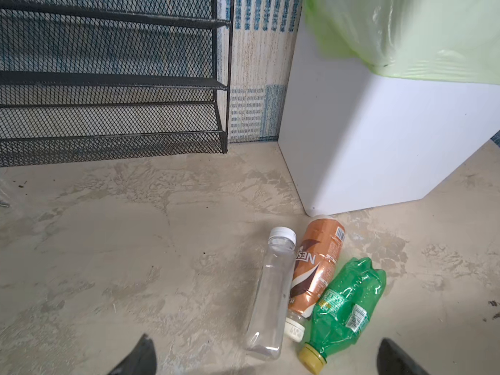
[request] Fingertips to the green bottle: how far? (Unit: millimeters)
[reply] 261
